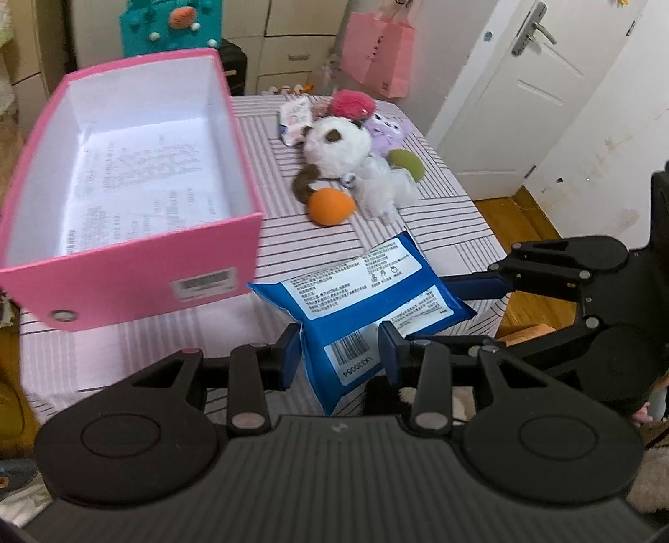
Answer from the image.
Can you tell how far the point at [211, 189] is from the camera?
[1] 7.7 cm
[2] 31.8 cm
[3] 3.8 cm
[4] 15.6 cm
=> [2]
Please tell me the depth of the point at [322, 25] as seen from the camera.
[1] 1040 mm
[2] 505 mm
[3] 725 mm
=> [1]
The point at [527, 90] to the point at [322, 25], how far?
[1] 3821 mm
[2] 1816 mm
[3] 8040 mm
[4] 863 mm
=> [4]
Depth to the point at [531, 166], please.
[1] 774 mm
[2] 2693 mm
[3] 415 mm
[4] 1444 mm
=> [4]
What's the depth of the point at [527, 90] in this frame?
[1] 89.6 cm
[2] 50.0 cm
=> [1]
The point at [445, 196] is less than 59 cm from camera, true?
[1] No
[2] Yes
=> [2]
